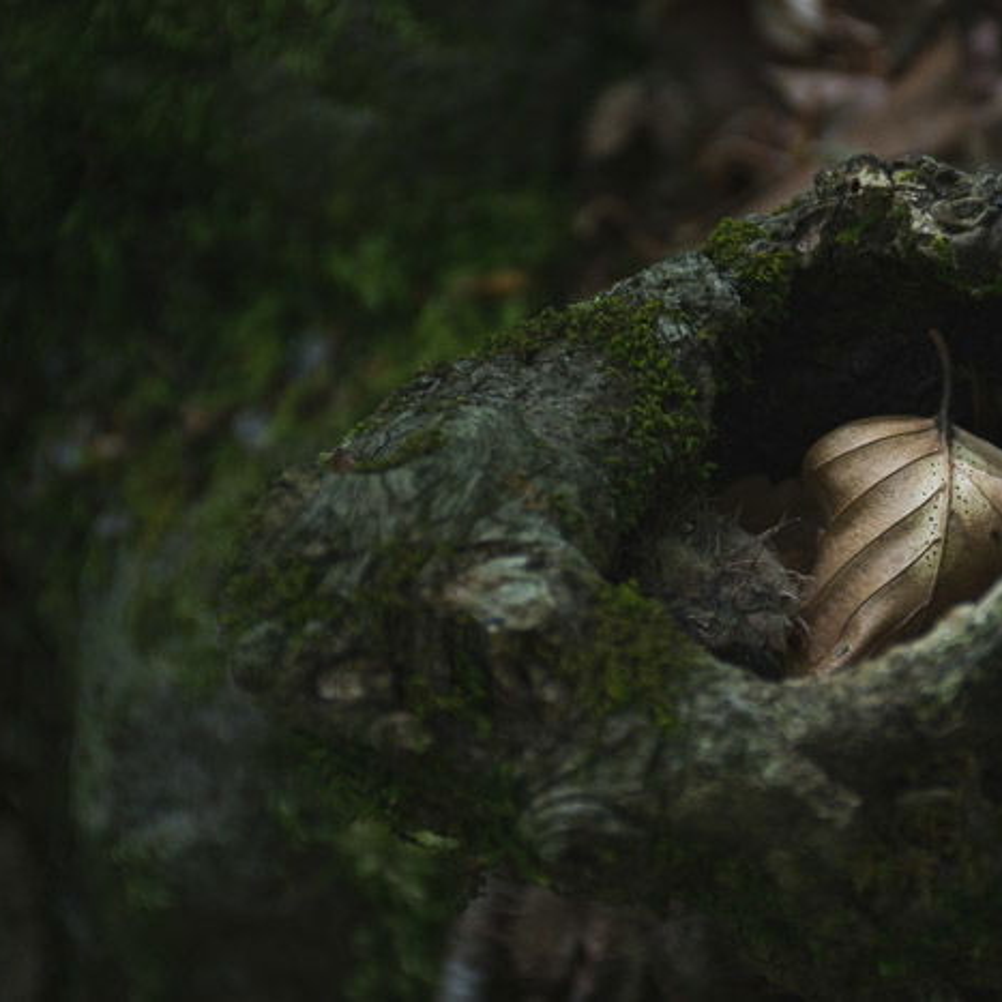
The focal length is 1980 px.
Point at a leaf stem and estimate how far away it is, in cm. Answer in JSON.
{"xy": [947, 382], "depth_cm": 42.5}
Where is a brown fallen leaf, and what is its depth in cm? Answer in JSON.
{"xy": [912, 531], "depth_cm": 40.9}
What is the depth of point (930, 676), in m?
0.353
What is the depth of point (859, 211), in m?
0.419
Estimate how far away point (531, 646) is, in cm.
36.1
